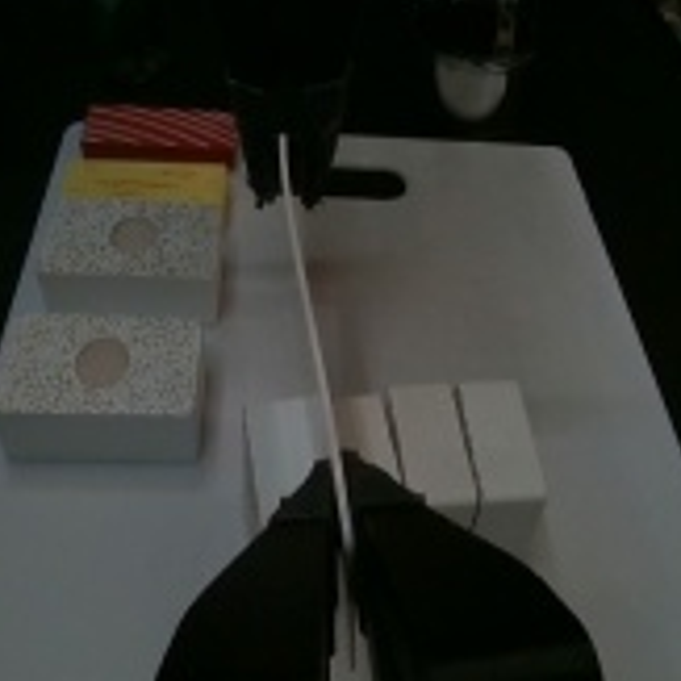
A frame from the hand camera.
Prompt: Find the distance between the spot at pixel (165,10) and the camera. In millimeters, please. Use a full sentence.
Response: Measured from the camera, the spot at pixel (165,10) is 379 mm away.

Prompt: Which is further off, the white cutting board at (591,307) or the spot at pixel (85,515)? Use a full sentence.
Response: Of the white cutting board at (591,307) and the spot at pixel (85,515), the more distant from the viewpoint is the white cutting board at (591,307).

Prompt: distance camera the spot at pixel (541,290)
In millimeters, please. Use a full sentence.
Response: The depth of the spot at pixel (541,290) is 280 mm.

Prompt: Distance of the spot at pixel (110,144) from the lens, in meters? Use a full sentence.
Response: The spot at pixel (110,144) lies at roughly 0.30 m from the camera.

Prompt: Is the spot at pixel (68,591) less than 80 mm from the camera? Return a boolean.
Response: false

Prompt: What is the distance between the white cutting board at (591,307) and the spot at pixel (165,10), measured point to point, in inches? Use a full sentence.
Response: The segment joining the white cutting board at (591,307) and the spot at pixel (165,10) has a length of 10 in.

